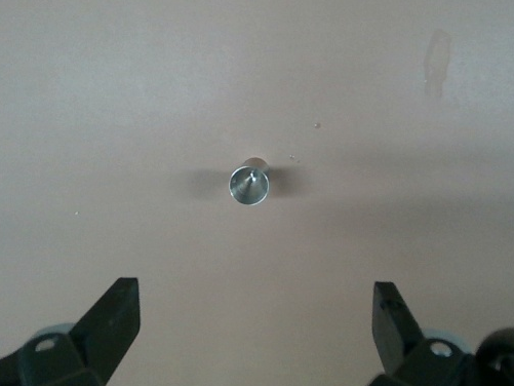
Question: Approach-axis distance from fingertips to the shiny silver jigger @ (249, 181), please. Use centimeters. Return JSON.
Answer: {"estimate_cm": 36}

